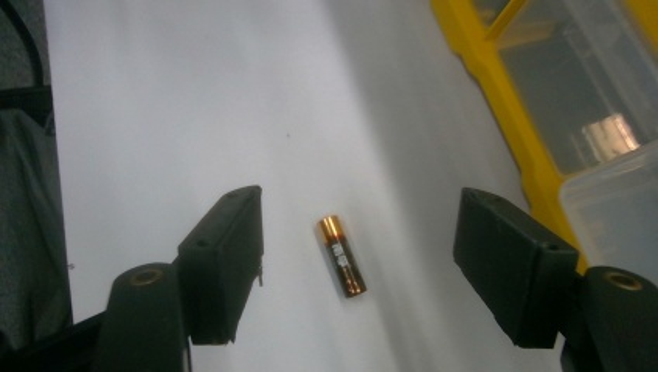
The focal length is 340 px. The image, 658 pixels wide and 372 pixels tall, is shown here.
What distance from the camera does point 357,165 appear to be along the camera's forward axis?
0.751 feet

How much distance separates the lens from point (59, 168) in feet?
0.675

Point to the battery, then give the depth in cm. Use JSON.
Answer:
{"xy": [339, 256], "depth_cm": 19.5}

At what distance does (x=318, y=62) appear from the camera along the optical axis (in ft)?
0.817

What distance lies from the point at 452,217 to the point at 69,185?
0.796 ft

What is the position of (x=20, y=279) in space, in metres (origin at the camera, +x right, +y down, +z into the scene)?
(-0.222, 0.068, 0.243)

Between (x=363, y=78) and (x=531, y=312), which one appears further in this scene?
(x=363, y=78)

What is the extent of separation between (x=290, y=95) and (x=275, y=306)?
0.462 ft

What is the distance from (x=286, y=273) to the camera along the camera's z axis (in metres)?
0.202

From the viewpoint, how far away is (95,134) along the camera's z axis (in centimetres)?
21.4

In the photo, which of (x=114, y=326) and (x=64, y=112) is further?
(x=64, y=112)

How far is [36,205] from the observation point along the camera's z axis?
268 mm

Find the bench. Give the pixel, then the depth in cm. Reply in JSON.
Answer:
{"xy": [171, 117], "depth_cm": 22.3}

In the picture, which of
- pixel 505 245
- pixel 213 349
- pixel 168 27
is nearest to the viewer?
pixel 505 245

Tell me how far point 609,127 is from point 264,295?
21.0 cm

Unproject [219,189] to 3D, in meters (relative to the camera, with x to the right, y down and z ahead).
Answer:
(-0.069, 0.003, 0.213)

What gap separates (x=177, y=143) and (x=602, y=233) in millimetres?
264

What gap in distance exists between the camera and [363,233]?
0.215m

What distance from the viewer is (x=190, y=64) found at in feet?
0.775
